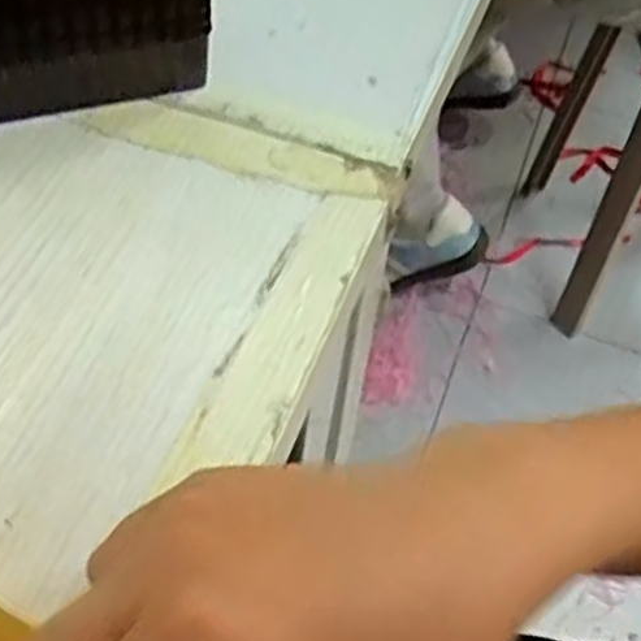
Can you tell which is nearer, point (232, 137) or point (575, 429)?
point (575, 429)

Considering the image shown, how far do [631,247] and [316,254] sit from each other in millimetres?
1055

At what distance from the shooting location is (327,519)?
20.5 cm

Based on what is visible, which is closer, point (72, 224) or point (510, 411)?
point (72, 224)

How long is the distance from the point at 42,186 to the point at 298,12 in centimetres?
14.9

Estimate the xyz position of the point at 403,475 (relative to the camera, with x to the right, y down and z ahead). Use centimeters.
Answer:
(1.9, 3.5, 21.8)

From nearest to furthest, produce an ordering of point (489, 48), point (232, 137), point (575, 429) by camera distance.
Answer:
point (575, 429) → point (232, 137) → point (489, 48)

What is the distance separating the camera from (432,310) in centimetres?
120.5

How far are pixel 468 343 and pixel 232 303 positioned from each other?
0.91 m

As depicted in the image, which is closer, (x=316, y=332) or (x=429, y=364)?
(x=316, y=332)

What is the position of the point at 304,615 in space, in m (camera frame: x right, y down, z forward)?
(-0.003, 0.056, 0.187)

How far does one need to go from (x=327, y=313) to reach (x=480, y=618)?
131mm

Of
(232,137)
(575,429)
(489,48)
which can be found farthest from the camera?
(489,48)

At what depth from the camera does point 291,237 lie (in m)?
0.33

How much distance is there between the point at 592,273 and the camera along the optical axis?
1.24 metres

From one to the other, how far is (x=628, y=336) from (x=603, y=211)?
173 millimetres

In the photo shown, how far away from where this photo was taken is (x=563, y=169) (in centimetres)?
148.3

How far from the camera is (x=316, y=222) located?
330 millimetres

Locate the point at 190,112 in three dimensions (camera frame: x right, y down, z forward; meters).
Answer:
(-0.050, -0.081, 0.364)

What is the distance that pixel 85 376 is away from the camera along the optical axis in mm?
289

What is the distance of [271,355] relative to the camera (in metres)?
0.30

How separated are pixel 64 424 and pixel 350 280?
0.10 metres

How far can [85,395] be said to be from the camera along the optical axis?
11.24 inches
